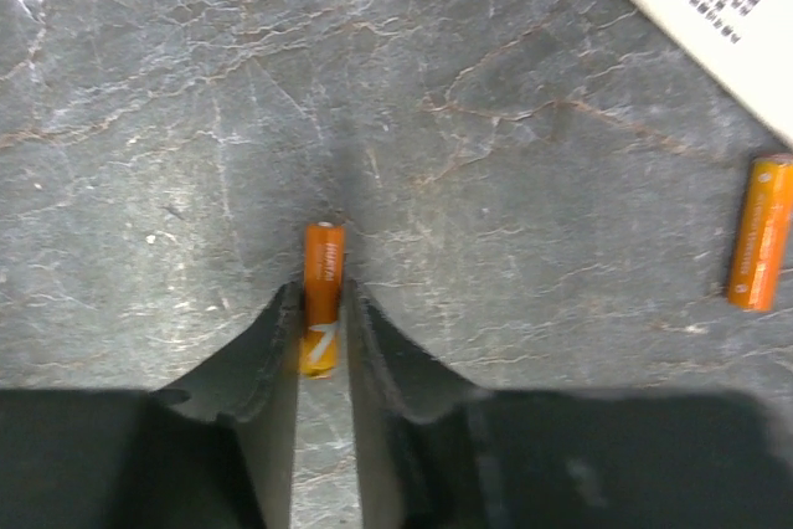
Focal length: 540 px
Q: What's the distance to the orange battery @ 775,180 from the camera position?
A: The camera depth at the orange battery @ 775,180 is 0.141 meters.
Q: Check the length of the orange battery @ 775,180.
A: A ruler laid along the orange battery @ 775,180 would read about 0.042 meters.
